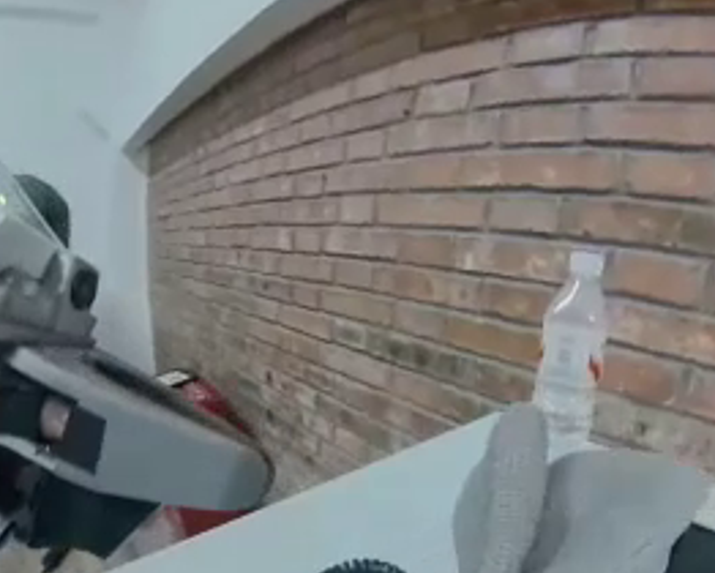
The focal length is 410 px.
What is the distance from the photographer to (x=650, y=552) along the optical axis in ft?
0.220

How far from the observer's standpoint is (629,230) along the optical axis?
41.4cm

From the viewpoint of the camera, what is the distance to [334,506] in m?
0.332

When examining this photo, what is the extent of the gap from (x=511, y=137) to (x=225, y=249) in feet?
3.339

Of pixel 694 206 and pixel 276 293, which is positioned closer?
pixel 694 206

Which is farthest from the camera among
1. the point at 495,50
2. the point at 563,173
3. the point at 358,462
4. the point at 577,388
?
the point at 358,462

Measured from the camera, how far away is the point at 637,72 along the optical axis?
1.352ft

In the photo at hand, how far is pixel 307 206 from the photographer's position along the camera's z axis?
3.172ft

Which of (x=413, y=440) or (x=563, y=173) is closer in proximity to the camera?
(x=563, y=173)

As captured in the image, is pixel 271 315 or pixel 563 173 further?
pixel 271 315

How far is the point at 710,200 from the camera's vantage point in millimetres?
340

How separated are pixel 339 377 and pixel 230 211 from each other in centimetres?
69.9

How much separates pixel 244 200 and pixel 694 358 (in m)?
1.168

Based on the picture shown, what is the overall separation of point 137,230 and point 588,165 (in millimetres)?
2355

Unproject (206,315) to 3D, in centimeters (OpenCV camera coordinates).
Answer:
(-54.3, 8.8, 154.8)

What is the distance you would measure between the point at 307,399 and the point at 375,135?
599 millimetres

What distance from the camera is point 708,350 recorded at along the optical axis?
1.082 ft

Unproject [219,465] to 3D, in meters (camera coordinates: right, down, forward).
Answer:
(-0.054, 0.062, 0.147)

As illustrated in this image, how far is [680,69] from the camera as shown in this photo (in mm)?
370

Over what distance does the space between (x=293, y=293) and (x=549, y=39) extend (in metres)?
0.734

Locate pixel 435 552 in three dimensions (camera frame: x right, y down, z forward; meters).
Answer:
(0.048, 0.196, 0.263)

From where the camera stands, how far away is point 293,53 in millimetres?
1049

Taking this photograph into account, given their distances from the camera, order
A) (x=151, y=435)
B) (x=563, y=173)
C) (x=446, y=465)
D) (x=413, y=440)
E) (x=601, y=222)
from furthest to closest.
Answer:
(x=413, y=440) → (x=563, y=173) → (x=601, y=222) → (x=446, y=465) → (x=151, y=435)
